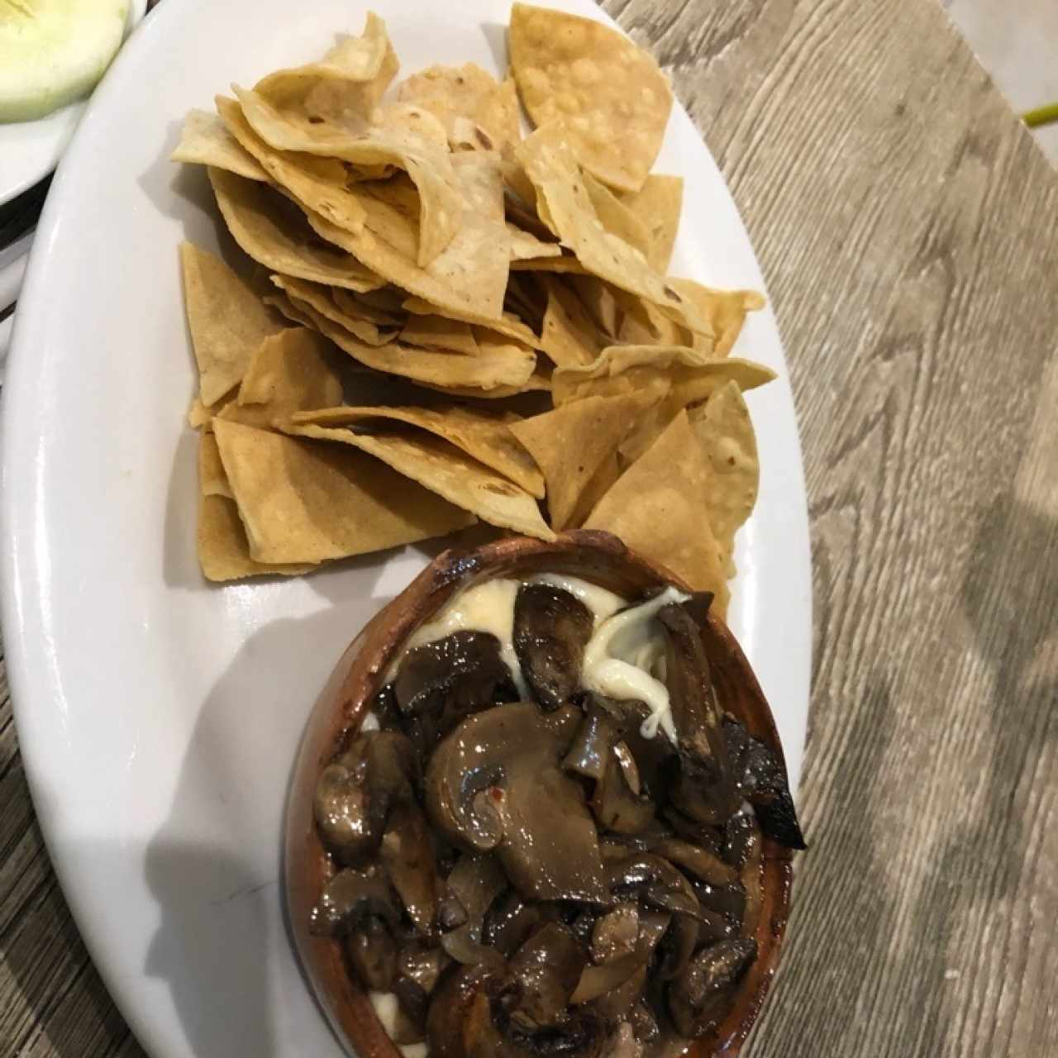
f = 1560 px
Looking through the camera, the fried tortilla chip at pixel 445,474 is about 0.368 m away.
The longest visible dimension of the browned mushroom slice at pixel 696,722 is 0.050 m.
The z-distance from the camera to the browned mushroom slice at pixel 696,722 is 0.354 m.
